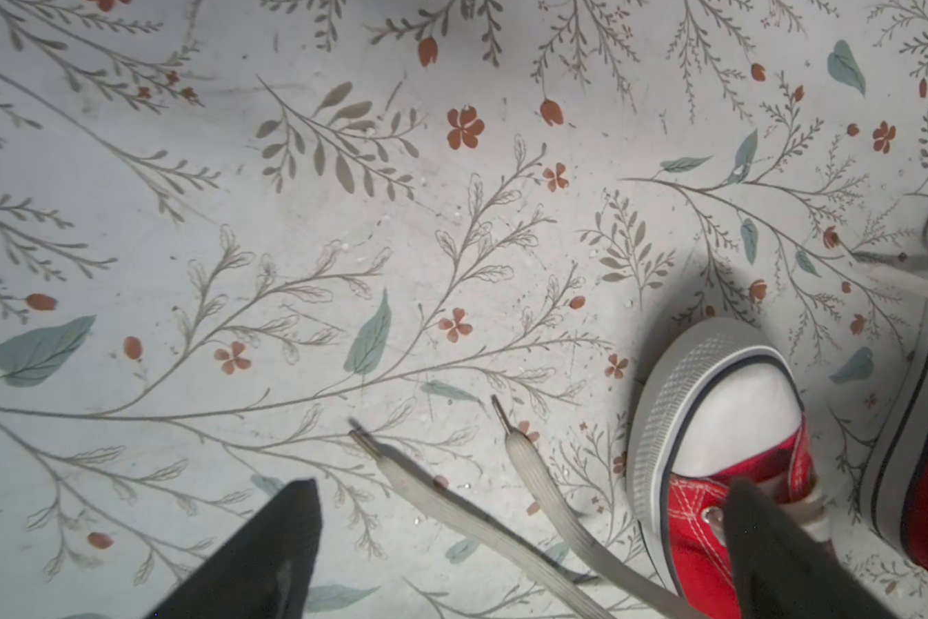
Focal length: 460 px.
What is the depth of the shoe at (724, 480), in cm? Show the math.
True span ≈ 8.3 cm
Endpoints: (629, 502), (811, 460)
Apparent span = √((811 − 629)² + (502 − 460)²) = 187 px
Distance = focal length × true span ÷ apparent span = 460 × 8.3 ÷ 187 = 20.4 cm
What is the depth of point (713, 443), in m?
0.200
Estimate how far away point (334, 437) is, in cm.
19.5
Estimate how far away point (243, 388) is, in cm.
18.3
